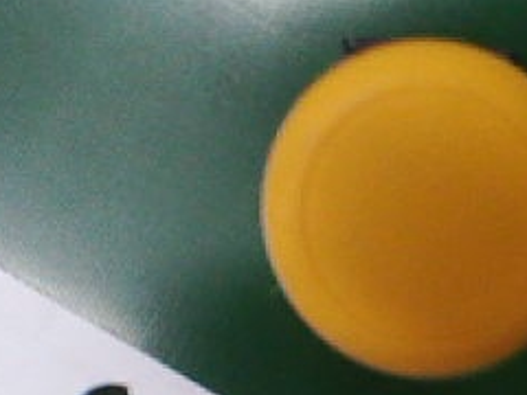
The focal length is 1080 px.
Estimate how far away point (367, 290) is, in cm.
13.6
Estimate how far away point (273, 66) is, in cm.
19.4
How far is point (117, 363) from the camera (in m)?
0.273
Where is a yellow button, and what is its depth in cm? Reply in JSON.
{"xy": [427, 209], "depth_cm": 13.5}
